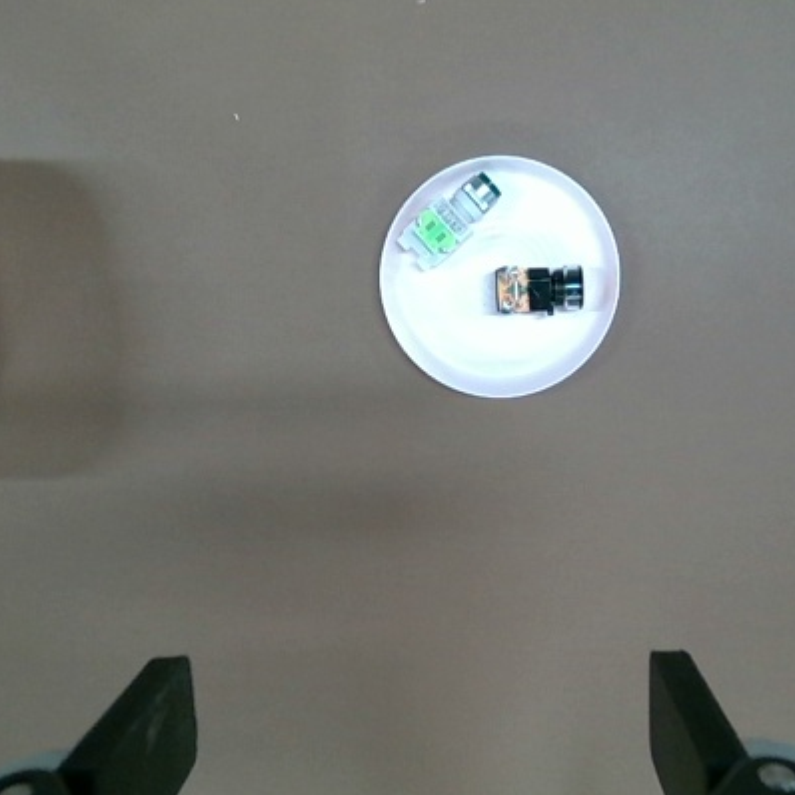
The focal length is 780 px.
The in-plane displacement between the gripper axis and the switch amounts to 0.065 m to the right and 0.083 m up.
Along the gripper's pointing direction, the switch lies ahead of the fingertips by 0.437 m.
